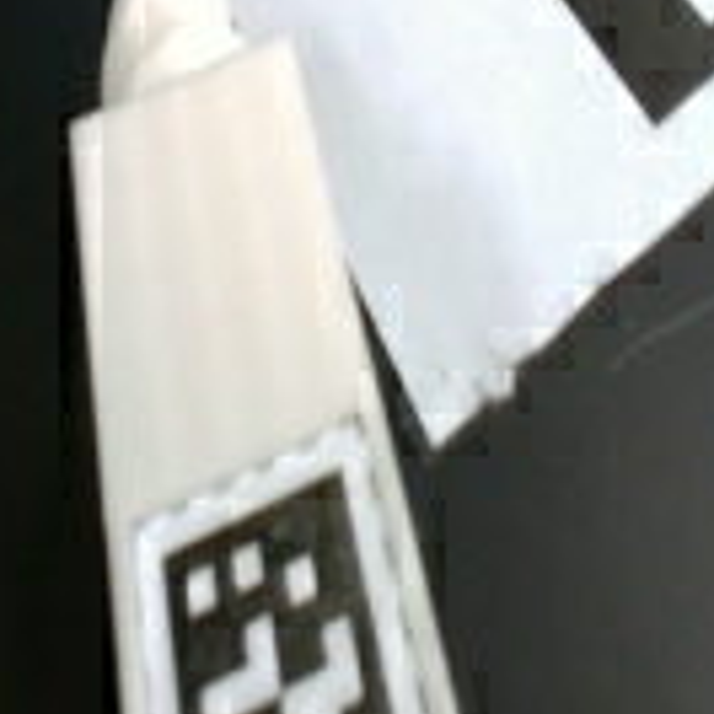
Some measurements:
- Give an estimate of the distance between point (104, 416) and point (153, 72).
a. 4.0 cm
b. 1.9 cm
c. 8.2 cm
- a
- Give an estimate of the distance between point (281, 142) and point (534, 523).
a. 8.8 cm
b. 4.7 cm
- b
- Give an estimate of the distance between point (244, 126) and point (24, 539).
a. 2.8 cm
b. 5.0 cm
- b
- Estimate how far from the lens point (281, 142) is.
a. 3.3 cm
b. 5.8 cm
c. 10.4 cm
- c
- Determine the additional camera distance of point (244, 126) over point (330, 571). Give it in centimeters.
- 2.4 cm
